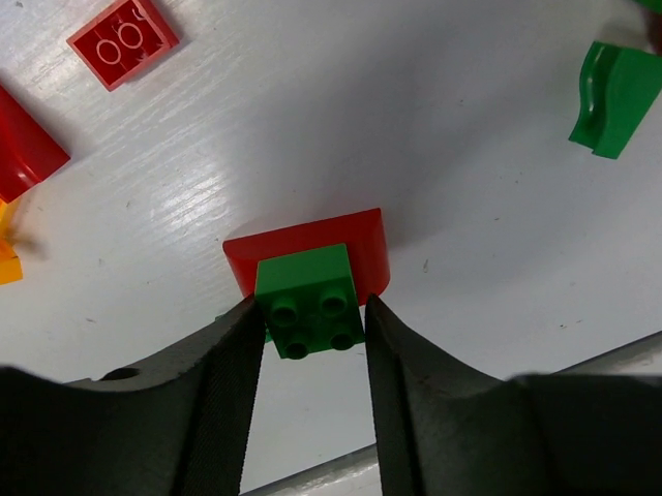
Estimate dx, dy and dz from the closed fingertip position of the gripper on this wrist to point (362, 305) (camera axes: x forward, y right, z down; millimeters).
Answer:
(8, 19, 4)

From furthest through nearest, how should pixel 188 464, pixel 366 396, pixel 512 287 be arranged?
pixel 366 396 → pixel 512 287 → pixel 188 464

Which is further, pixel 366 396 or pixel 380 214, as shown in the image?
pixel 366 396

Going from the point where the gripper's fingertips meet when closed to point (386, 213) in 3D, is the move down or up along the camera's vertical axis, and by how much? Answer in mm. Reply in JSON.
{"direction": "up", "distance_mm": 32}

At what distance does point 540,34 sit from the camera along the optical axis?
4.96 inches

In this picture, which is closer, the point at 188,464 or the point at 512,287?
the point at 188,464

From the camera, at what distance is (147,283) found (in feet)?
0.555

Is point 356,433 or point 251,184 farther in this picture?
point 356,433

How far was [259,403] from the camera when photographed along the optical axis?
0.716 ft

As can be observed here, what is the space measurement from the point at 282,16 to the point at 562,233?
137mm

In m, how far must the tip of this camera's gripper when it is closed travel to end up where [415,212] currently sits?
0.052

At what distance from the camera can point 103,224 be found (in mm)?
153

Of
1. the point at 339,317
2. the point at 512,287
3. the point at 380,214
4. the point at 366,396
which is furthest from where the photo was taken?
the point at 366,396

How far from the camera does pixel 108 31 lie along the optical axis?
112 millimetres

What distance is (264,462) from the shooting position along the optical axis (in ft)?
0.825

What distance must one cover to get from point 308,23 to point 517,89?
0.238 feet

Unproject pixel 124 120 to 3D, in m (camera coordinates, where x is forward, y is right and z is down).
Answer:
(0.132, -0.067, -0.043)

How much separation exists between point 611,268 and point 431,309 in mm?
83

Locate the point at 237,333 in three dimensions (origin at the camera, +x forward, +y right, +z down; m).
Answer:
(0.103, -0.023, 0.021)

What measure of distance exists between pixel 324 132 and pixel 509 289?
0.112 metres

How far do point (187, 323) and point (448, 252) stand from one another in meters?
0.120

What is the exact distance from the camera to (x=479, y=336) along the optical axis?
0.200 meters

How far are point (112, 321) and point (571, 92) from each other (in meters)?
0.203

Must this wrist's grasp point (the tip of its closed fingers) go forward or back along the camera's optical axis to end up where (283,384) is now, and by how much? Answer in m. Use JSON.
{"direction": "forward", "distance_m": 0.061}

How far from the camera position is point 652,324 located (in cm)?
20.5

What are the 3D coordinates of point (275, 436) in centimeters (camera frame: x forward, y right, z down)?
(23.7, -3.2, 10.9)

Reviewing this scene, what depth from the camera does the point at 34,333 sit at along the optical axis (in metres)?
0.180
